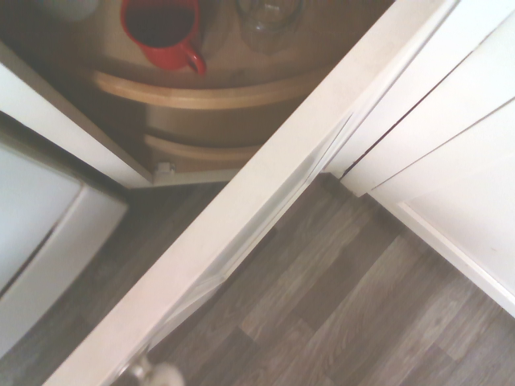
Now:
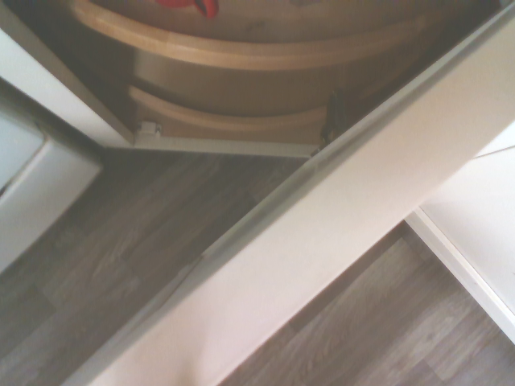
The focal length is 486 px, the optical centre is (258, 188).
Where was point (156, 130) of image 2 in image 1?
[170, 169]
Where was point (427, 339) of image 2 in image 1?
[435, 324]
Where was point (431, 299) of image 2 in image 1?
[434, 287]
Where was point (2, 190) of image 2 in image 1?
[51, 231]
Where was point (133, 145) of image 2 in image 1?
[152, 183]
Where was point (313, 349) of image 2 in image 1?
[333, 345]
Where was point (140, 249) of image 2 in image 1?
hidden
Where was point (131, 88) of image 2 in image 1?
[146, 137]
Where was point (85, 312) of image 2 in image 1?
hidden
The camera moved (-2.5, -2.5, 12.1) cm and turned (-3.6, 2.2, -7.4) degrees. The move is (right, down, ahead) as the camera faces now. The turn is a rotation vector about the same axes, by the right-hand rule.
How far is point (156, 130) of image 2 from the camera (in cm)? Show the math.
Match in image 1: (170, 169)
Lens distortion: small
Without the rotation = (170, 169) rotated by (3.6, -2.2, 7.4) degrees = (155, 126)
Disparity in y = 126 - 130 = -4 px, too small to triangulate
Depth ~ 81.8 cm
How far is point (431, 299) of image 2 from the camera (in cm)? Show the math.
Match in image 1: (434, 287)
Lens distortion: small
Without the rotation = (434, 287) rotated by (3.6, -2.2, 7.4) degrees = (399, 275)
Disparity in x = 399 - 431 = -32 px
Pixels from centre = 399 - 258 = 141 px
Depth = (focal length * move right - pixels from centre * move ahead) / disparity = (486 * (-2.5) - 141 * 12.1) / (-32) = (-1215 - 1706.1) / (-32) = -2921.1 / (-32) = 91.3 cm
